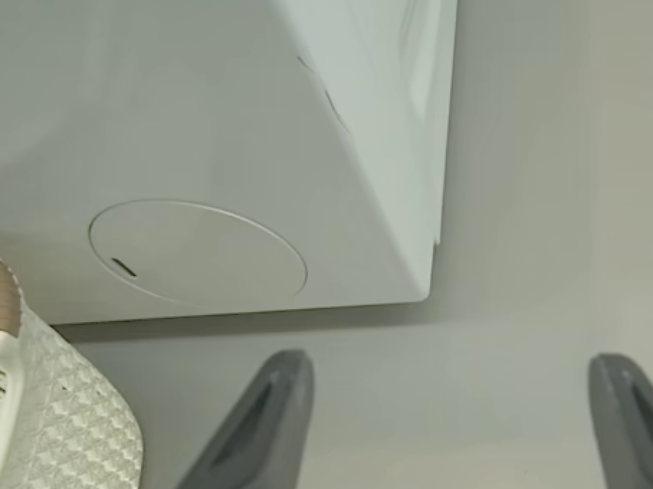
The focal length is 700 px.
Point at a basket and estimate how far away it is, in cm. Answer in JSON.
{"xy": [48, 483], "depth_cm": 30.4}
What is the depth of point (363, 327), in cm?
41.6
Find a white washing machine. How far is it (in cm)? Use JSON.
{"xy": [151, 7], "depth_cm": 22.2}
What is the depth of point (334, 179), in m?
0.29
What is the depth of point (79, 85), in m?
0.25
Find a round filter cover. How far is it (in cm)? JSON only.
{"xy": [199, 253], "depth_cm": 34.7}
